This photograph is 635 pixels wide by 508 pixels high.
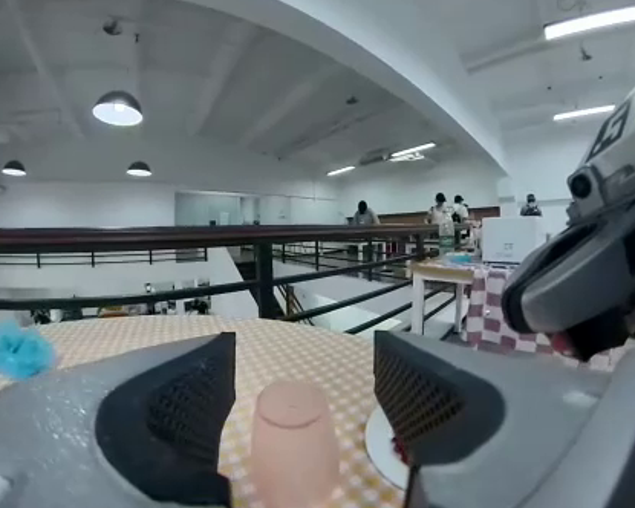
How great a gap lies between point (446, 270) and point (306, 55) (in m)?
3.504

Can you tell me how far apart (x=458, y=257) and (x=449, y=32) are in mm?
3180

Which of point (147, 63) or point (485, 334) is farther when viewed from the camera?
point (147, 63)

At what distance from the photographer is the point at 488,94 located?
3155 millimetres

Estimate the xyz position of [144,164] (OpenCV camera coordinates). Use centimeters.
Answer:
(-367.3, -179.7, 395.4)

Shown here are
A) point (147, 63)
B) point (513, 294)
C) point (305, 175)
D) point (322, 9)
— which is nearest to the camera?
point (513, 294)

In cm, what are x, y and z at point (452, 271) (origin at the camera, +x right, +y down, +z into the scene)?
(69.9, 10.6, 112.4)

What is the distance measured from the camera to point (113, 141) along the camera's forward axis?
3.941 m

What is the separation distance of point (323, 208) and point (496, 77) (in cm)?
494.9

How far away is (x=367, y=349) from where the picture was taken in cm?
42.0

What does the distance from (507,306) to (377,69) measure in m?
1.912

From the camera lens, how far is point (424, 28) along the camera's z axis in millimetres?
1819

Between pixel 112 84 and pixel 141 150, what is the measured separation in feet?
7.042

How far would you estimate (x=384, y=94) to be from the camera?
3.609 m

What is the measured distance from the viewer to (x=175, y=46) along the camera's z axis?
218.6cm

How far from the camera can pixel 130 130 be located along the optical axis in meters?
4.092

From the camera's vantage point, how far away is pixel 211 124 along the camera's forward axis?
4.714m

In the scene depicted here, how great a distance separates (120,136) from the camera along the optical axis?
4004mm

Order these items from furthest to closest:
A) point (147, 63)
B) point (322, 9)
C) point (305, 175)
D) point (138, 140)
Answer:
point (305, 175)
point (138, 140)
point (147, 63)
point (322, 9)

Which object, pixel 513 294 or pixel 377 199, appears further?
pixel 377 199

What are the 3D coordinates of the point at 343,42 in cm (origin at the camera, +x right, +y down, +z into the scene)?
(17.6, -131.8, 109.1)

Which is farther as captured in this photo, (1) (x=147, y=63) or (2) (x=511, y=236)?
(1) (x=147, y=63)

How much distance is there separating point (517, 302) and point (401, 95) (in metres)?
2.257
